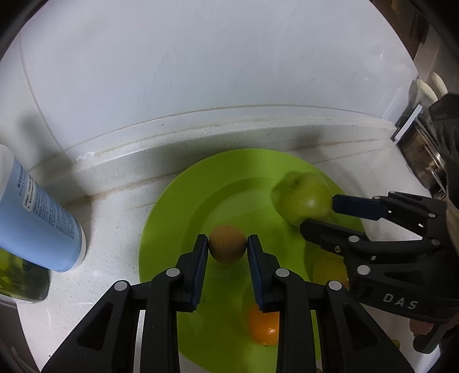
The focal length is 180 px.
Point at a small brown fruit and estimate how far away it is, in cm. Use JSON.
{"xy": [227, 240], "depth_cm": 10.6}
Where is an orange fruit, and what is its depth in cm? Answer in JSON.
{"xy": [262, 325], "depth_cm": 9.0}
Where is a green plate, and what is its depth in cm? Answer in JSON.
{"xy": [227, 188], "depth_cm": 16.7}
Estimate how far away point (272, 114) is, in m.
0.175
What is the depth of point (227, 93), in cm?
14.0
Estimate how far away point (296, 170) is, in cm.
18.2
